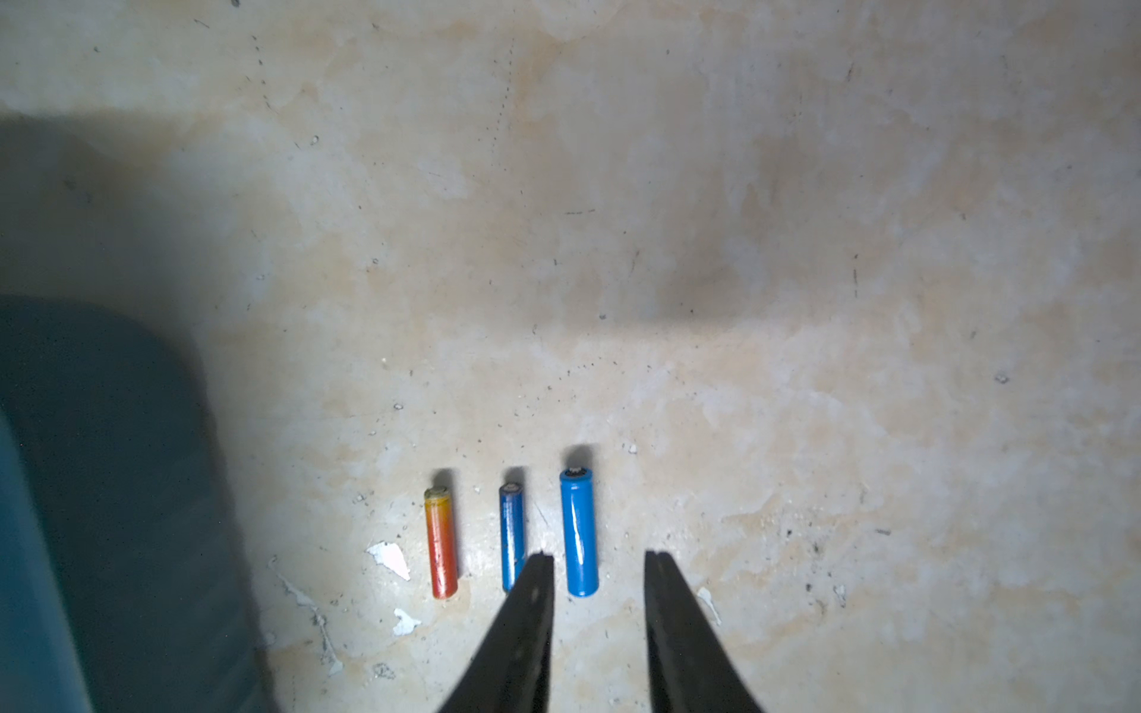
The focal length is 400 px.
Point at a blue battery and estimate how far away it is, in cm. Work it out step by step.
Location: (576, 481)
Endpoints: (575, 468), (583, 597)
Apparent span = sqrt((583 - 575)^2 + (597 - 468)^2) = 129 px
Real span: about 5.1 cm
Distance = focal length * real span / apparent span = 400 * 5.1 / 129 = 15.8 cm
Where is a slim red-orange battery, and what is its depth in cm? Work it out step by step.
Location: (437, 498)
Endpoints: (436, 486), (446, 598)
Apparent span = sqrt((446 - 436)^2 + (598 - 486)^2) = 112 px
Real span: about 4.4 cm
Distance = focal length * real span / apparent span = 400 * 4.4 / 112 = 15.7 cm
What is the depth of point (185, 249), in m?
0.15
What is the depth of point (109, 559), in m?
0.11
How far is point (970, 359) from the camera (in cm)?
18.5
